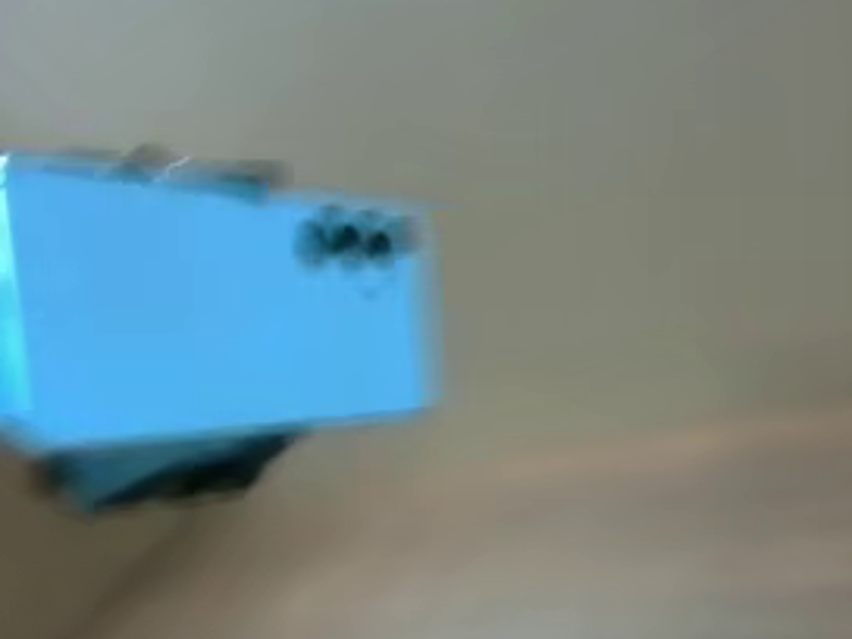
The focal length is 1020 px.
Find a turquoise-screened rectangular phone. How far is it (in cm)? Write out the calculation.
Pixel: (198, 305)
Edge pixels: (197, 180), (197, 436)
Size in the image = 436 − 180 = 256 px
Real size ≈ 6.7 cm
Depth = focal length × real size ÷ size in the image = 1020 × 6.7 ÷ 256 = 26.7 cm
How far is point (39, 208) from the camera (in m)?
0.233
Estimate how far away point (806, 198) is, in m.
0.618
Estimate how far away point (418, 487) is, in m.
0.891
